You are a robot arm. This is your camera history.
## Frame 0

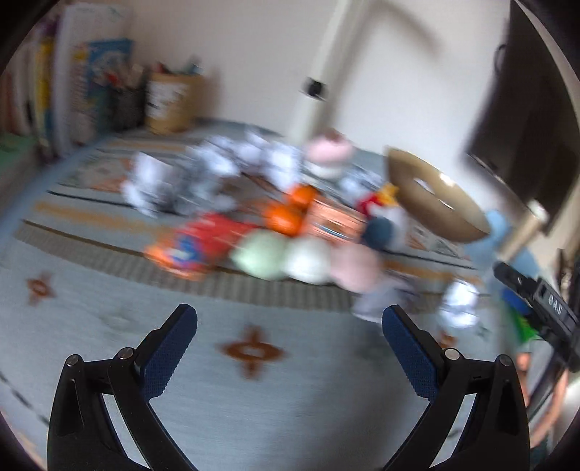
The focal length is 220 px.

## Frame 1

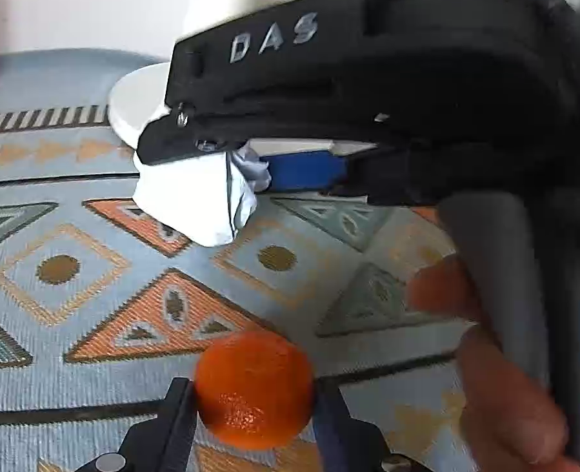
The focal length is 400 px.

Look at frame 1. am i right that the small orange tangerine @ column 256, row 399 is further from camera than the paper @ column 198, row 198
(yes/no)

No

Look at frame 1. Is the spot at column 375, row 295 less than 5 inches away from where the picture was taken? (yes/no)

No

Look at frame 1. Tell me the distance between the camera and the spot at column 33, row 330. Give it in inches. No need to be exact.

5

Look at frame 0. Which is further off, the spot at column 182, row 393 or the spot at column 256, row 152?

spot at column 256, row 152

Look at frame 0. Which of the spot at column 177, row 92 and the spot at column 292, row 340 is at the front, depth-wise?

spot at column 292, row 340

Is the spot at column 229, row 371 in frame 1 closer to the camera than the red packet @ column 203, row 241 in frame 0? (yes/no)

Yes

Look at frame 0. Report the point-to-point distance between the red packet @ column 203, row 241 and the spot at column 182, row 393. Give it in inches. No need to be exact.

4

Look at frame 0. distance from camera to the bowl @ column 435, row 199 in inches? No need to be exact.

10

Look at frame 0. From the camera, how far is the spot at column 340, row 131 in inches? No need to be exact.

17

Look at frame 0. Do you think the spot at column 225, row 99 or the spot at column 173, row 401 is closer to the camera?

spot at column 173, row 401

